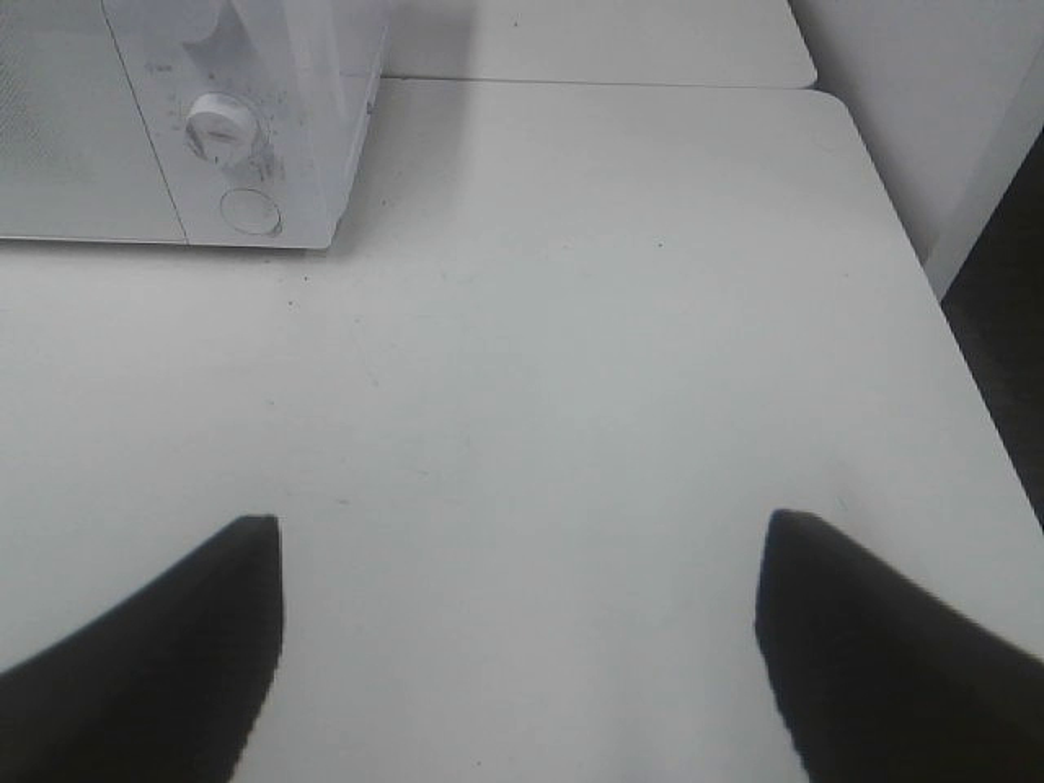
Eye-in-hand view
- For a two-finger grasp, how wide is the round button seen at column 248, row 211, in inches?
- 1.4 inches.
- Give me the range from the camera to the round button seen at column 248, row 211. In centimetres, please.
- 51.0 centimetres.
